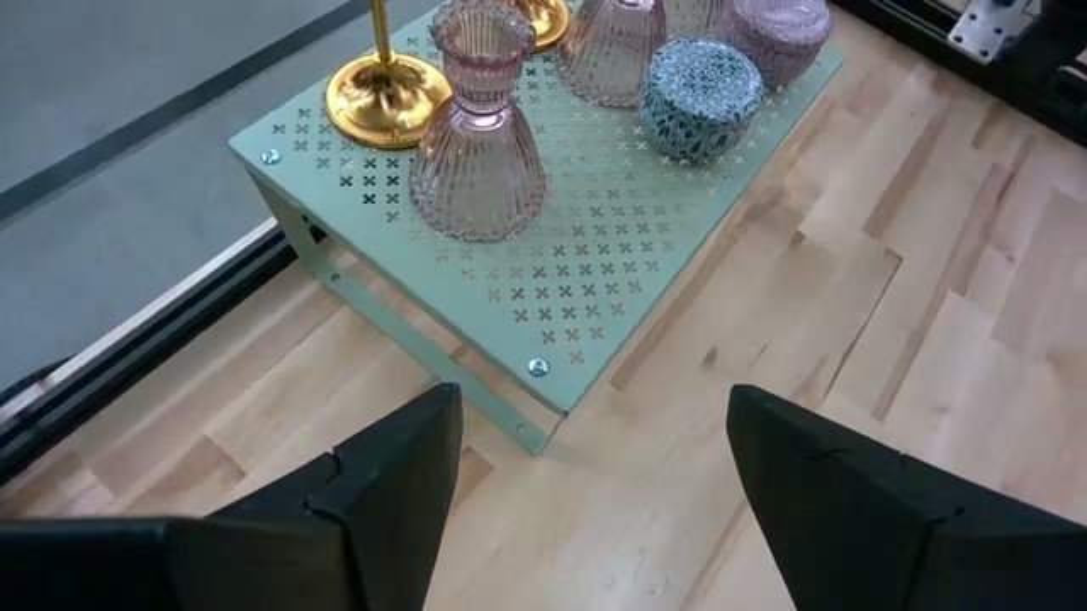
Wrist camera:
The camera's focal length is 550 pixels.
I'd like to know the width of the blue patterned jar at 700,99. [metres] 0.057
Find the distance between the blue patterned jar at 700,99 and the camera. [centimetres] 27.5
